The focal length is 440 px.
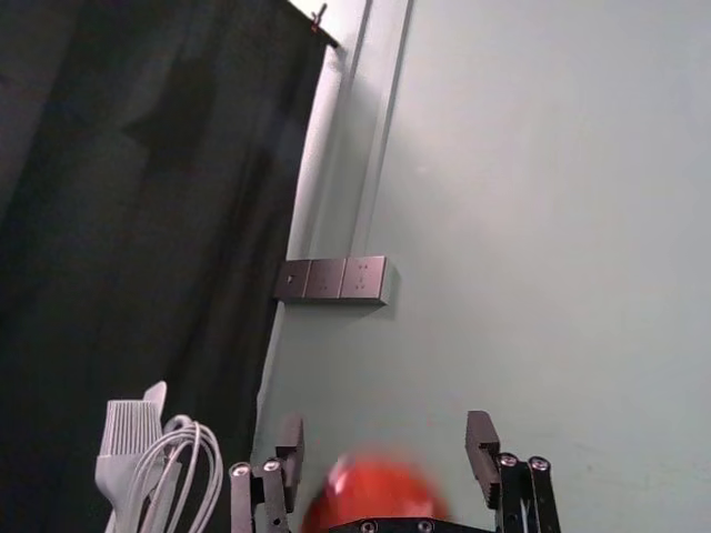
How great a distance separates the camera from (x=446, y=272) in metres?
0.792

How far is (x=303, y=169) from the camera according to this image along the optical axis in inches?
42.75

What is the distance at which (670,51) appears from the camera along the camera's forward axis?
0.712 metres

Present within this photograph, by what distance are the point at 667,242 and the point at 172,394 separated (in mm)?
856

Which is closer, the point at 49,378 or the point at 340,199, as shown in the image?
the point at 49,378

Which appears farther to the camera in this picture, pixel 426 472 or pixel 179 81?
pixel 179 81

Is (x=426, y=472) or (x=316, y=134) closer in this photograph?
(x=426, y=472)

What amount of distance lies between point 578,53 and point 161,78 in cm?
78.3

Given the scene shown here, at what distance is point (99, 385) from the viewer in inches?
28.87

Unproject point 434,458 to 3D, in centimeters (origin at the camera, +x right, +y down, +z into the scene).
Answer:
(12.7, 30.2, 68.9)

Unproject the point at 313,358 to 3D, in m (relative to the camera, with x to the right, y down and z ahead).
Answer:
(-0.081, 0.180, 0.871)

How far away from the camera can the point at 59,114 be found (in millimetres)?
706

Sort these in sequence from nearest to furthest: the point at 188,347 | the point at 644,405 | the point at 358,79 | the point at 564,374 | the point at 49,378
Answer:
1. the point at 644,405
2. the point at 564,374
3. the point at 49,378
4. the point at 188,347
5. the point at 358,79

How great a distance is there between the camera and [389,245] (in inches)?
34.50

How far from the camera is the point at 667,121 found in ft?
2.229

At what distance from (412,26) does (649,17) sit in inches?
19.92

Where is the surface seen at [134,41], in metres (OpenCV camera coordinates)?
(-0.404, -0.416, 0.797)

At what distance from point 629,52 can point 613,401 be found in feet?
1.925

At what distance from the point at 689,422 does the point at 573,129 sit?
1.591 ft

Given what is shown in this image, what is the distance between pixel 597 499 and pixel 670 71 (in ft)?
2.180

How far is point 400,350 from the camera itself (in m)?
0.783

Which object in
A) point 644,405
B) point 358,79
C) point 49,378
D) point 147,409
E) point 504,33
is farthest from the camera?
point 358,79

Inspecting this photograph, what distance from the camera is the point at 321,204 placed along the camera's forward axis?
1.035m
